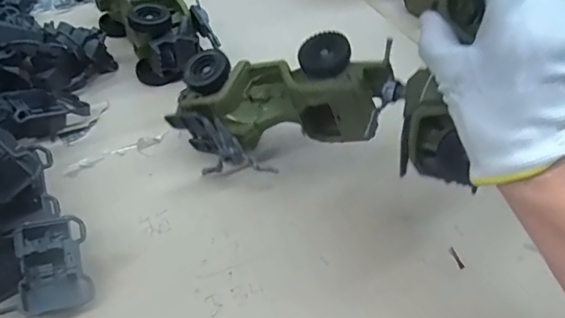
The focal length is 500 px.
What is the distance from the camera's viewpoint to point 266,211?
465 mm

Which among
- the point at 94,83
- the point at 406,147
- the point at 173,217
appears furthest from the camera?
the point at 94,83

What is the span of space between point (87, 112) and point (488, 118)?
0.388 metres

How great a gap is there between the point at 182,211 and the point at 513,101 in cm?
28.9

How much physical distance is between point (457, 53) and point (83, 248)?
0.324 meters

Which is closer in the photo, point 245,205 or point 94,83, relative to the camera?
point 245,205

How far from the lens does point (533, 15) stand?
0.895 ft

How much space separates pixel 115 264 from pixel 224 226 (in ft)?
0.316

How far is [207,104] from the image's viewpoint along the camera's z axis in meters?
0.438

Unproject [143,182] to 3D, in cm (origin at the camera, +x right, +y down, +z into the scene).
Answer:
(-13.1, 2.2, 47.5)

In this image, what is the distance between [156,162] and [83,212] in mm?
82

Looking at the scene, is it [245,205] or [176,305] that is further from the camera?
[245,205]

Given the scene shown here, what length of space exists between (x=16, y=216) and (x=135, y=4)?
0.837 ft

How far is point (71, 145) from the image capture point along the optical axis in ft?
1.657

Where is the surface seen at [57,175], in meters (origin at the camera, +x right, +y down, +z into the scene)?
(-0.213, 0.016, 0.476)

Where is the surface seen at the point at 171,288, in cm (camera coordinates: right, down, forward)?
(-8.9, 10.3, 40.1)

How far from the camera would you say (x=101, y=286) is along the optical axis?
396 millimetres

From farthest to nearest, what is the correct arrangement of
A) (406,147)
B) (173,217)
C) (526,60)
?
1. (173,217)
2. (406,147)
3. (526,60)

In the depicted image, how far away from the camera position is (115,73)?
22.76 inches

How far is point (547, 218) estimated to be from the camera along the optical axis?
0.301 m

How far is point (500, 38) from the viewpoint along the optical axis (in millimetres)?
280

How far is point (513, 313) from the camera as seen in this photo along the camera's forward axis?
400mm

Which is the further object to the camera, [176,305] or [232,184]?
[232,184]
